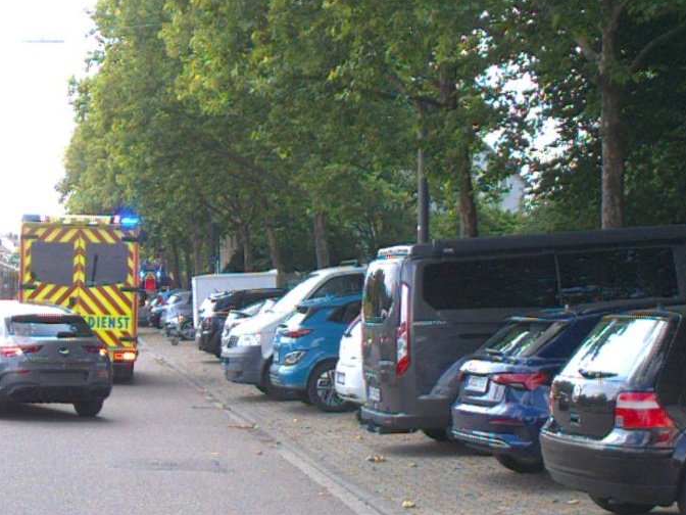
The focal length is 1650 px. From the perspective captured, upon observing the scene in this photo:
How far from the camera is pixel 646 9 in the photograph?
93.2 feet

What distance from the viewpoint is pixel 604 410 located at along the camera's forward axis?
10.8 meters

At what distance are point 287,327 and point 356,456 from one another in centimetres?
669

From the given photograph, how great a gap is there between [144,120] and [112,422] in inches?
1483

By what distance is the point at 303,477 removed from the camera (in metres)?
14.8

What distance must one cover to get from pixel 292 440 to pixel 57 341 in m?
3.77

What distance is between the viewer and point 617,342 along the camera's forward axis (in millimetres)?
11746

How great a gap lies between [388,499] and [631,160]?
975 inches

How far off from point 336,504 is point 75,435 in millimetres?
6262

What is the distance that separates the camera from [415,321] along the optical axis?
16.4 m

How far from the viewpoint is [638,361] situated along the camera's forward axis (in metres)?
11.9

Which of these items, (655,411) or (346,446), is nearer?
(655,411)

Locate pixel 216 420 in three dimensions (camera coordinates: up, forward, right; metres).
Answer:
(-2.04, 21.60, -1.66)

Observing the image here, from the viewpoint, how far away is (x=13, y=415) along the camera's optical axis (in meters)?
21.3

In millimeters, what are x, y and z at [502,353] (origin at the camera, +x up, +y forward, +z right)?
(-758, 13912, 1317)

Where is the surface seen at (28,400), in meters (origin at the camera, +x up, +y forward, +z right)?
(-1.73, 20.71, -4.01)

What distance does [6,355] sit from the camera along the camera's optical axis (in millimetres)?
20495

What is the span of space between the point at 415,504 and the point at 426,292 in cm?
409

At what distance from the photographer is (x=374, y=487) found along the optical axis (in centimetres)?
1383
